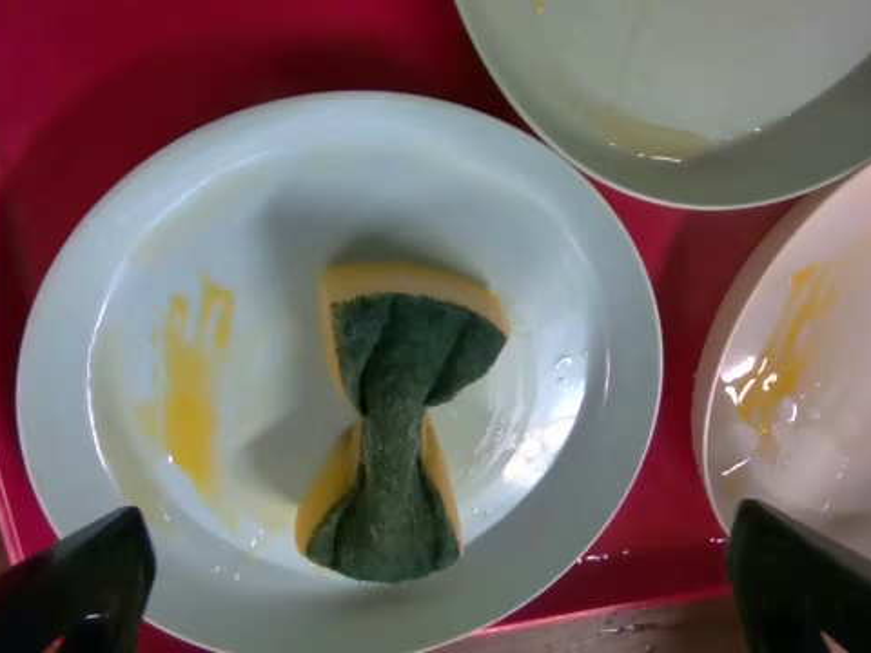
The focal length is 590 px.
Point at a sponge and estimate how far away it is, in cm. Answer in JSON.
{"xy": [416, 332], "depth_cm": 15.5}
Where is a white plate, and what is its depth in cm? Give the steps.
Pixel: (323, 180)
Edges: (19, 372), (659, 372)
Apparent size = 659 - 19 = 640 px
True size ≈ 18.6 cm
Distance = focal length · true size / apparent size = 590 · 18.6 / 640 = 17.1 cm
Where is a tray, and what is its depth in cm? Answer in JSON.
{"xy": [33, 91], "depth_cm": 14.5}
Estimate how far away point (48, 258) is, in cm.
15.9
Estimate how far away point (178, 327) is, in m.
0.171
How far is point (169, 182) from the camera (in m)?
0.146
